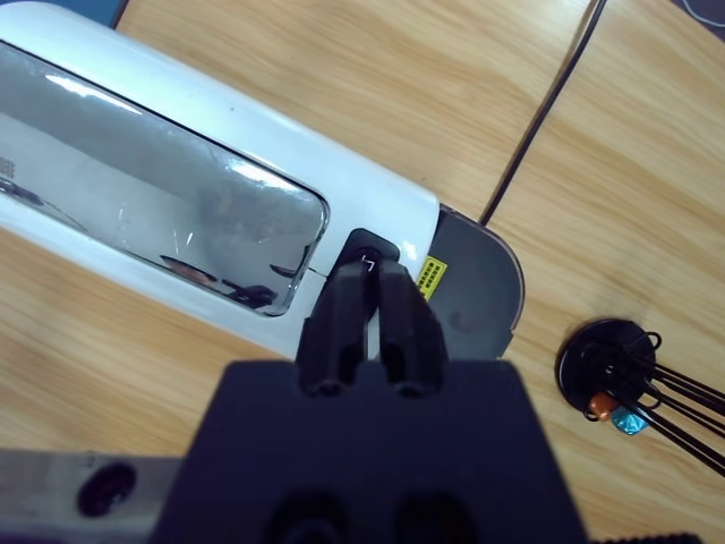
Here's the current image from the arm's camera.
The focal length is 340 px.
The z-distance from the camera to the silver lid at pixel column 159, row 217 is 119 millimeters.
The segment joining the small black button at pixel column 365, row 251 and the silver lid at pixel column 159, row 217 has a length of 74 millimeters.
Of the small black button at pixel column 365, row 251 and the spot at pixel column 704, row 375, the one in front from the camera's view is the small black button at pixel column 365, row 251.
